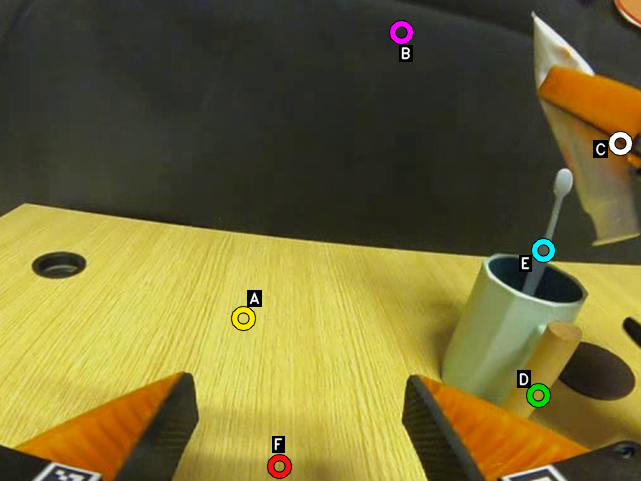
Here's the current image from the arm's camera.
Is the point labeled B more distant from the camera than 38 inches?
no
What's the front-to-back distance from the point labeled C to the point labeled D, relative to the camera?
2.4 inches
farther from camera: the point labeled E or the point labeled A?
the point labeled A
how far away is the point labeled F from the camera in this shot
8.3 inches
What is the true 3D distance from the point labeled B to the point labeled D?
16.4 inches
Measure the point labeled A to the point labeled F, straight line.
6.6 inches
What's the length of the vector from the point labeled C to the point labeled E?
4.8 inches
